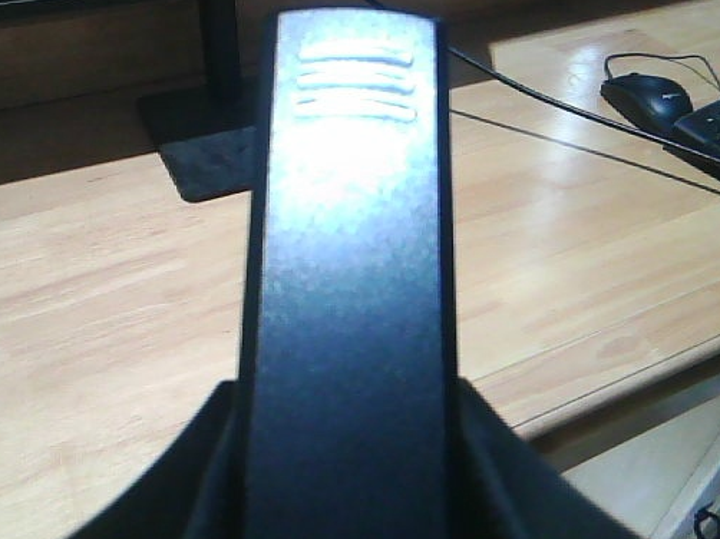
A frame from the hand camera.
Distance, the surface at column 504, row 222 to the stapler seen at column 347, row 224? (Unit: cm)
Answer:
The distance is about 50.6 cm.
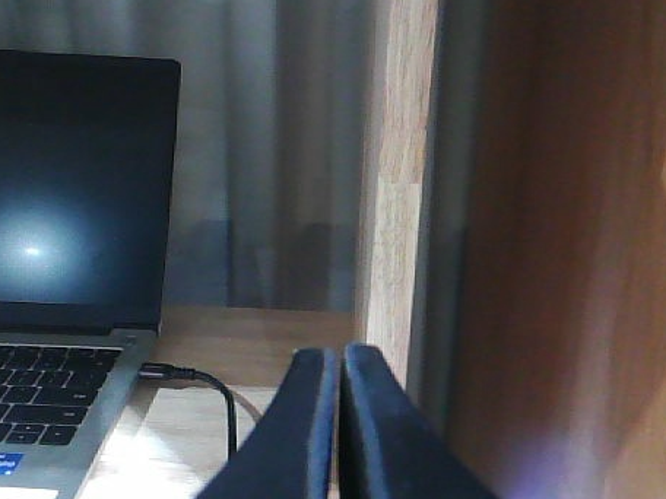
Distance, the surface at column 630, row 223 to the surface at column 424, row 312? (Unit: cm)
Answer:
The distance is about 35.7 cm.
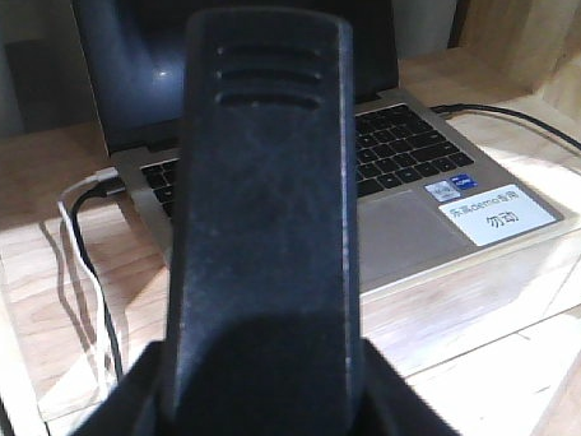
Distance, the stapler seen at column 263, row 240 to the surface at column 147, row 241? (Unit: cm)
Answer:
The distance is about 39.6 cm.
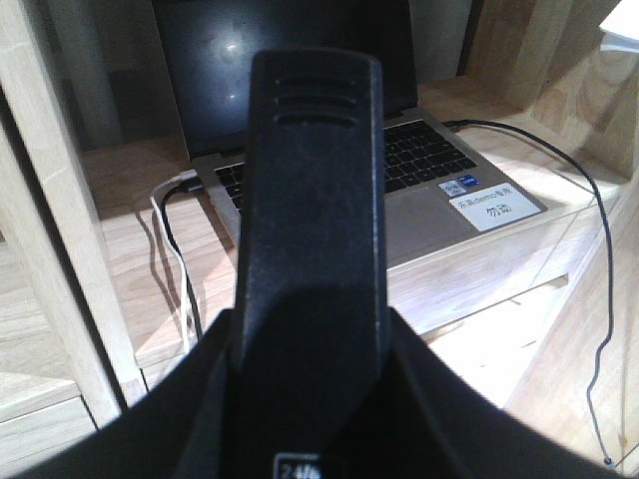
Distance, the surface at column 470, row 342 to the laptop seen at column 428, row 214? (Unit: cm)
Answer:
The distance is about 24.4 cm.
